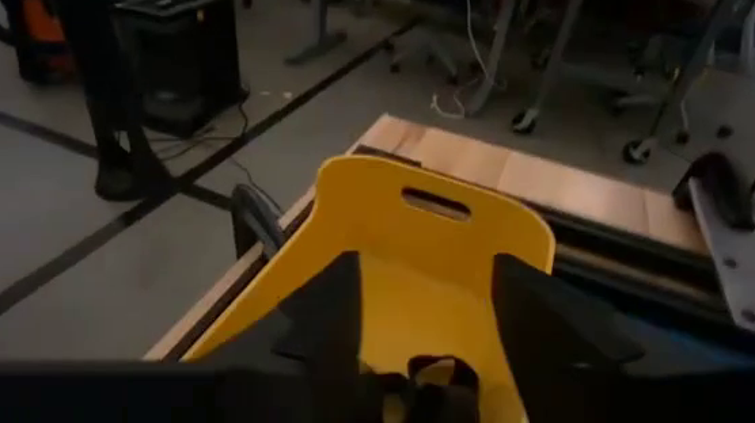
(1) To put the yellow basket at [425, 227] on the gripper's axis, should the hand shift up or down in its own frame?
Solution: Down
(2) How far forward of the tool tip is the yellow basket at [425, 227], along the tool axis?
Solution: 165 millimetres
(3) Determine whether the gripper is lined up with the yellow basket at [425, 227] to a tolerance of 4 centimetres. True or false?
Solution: False
